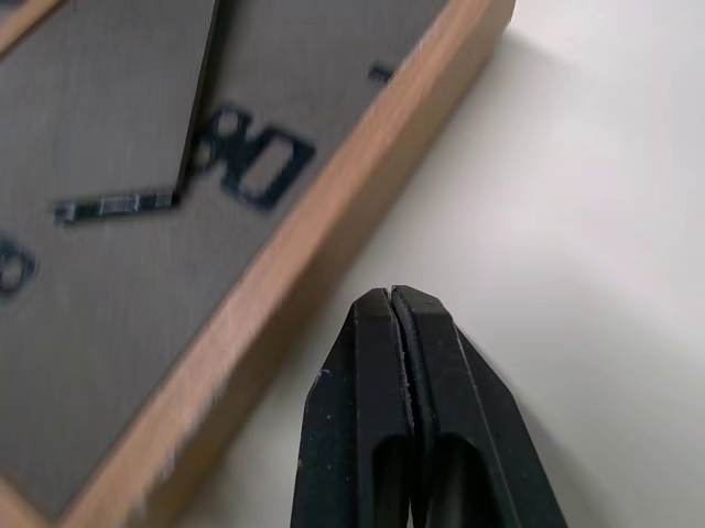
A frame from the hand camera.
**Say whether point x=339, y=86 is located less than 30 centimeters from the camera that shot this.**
Yes

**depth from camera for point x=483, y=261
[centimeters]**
10.8 centimeters

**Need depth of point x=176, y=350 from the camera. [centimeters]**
8.5 centimeters

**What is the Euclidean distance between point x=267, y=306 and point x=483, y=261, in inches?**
2.3 inches

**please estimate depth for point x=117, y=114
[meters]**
0.113 meters

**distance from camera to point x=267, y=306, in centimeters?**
7.5 centimeters

